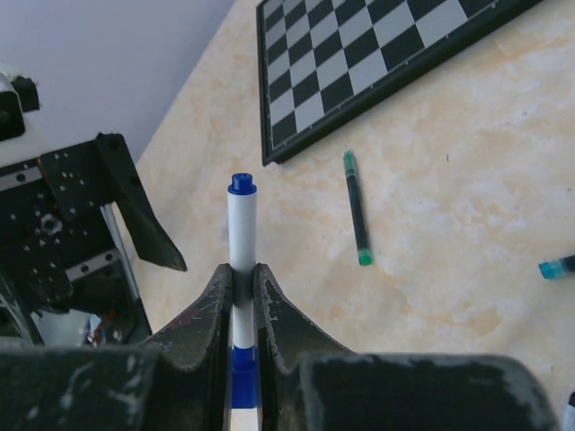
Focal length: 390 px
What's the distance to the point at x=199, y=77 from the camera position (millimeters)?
704
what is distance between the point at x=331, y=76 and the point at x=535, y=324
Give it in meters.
0.289
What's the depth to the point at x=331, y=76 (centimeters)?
41.0
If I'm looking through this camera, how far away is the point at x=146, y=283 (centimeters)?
56.3
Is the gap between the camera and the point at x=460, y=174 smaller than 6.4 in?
No.
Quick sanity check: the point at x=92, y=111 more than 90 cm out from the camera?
No.
